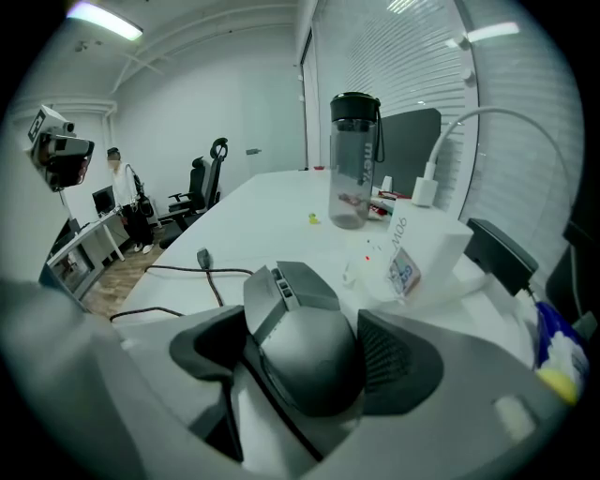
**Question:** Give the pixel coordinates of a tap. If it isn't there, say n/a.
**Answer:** n/a

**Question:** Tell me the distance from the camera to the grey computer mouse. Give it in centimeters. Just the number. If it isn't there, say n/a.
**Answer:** 7.2

